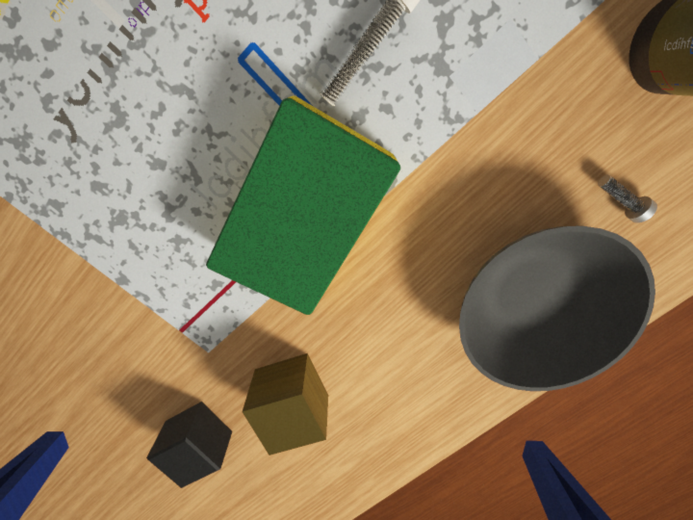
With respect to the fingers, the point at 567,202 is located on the right.
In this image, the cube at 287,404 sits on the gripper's left.
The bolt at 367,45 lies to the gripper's right.
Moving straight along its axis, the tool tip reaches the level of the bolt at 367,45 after 16 cm.
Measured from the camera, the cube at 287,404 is 25 cm away.
